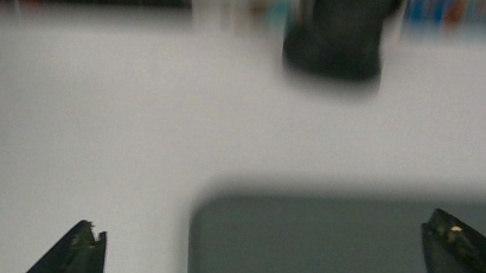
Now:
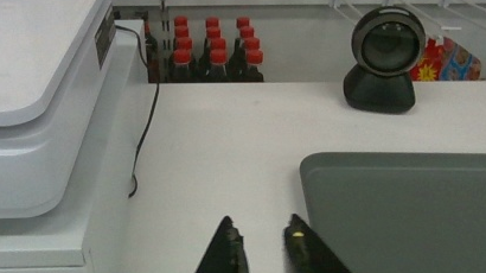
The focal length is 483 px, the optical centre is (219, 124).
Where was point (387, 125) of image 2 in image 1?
[335, 118]
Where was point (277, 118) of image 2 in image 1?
[180, 97]
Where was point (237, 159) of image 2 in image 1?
[103, 183]
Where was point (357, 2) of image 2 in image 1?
out of view
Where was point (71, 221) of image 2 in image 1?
out of view
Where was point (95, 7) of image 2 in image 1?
out of view
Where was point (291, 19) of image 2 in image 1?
out of view
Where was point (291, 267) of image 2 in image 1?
on the gripper
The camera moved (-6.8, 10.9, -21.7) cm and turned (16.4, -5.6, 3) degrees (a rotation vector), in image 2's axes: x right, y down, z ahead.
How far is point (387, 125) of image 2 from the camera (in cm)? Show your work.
Same point in image 1: (335, 118)
Lens distortion: small
With the camera's turn undone = (335, 118) rotated by (-16.4, 5.6, -3) degrees = (395, 254)
Parallax in y = 254 − 125 = 129 px
Pixels from centre = 254 − 124 = 130 px
Depth = (focal length × move down − pixels from centre × move ahead) ÷ parallax = (483 × 10.9 − 130 × (-21.7)) ÷ 129 = (5264.7 − (-2821)) ÷ 129 = 8085.7 ÷ 129 = 62.7 cm
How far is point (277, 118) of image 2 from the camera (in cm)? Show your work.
Same point in image 1: (180, 97)
Lens distortion: small
With the camera's turn undone = (180, 97) rotated by (-16.4, 5.6, -3) degrees = (230, 238)
Parallax in y = 238 − 118 = 120 px
Pixels from centre = 238 − 124 = 114 px
Depth = (focal length × move down − pixels from centre × move ahead) ÷ parallax = (483 × 10.9 − 114 × (-21.7)) ÷ 120 = (5264.7 − (-2473.8)) ÷ 120 = 7738.5 ÷ 120 = 64.5 cm
